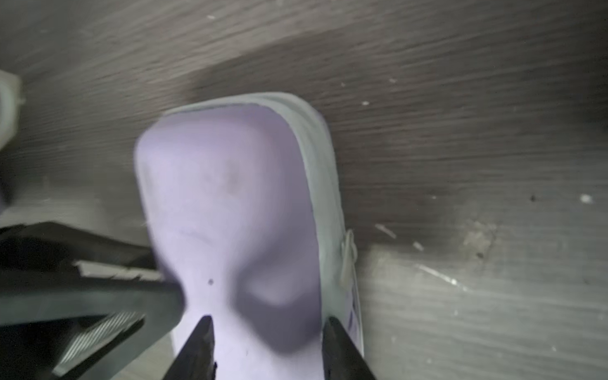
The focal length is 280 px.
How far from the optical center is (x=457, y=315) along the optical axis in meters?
0.12

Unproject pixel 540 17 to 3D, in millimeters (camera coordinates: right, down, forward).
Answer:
(65, -45, 81)

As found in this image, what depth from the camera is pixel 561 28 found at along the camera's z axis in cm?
8.1

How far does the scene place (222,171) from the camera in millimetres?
89

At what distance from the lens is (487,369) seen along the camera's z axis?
12.4 centimetres

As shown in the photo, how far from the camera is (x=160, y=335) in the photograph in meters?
0.11

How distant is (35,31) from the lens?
0.15 meters

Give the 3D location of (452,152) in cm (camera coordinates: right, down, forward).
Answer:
(5.0, -1.2, 10.0)

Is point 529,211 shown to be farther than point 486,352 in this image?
No

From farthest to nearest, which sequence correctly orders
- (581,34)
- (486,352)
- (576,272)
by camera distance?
(486,352) → (576,272) → (581,34)

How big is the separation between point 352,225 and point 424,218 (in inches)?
1.09

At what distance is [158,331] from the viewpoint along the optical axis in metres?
0.11

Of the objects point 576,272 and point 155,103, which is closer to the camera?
point 576,272

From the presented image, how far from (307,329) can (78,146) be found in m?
0.18

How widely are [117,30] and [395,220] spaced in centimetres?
15.7

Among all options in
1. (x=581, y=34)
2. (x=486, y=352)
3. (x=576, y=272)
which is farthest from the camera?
(x=486, y=352)

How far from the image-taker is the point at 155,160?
0.10m

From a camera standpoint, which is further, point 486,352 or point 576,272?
point 486,352

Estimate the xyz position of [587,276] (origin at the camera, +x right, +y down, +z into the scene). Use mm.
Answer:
(91, 25, 101)

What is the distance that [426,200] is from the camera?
0.11 metres

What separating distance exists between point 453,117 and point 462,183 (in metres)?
0.02

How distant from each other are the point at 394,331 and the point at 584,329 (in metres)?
0.06
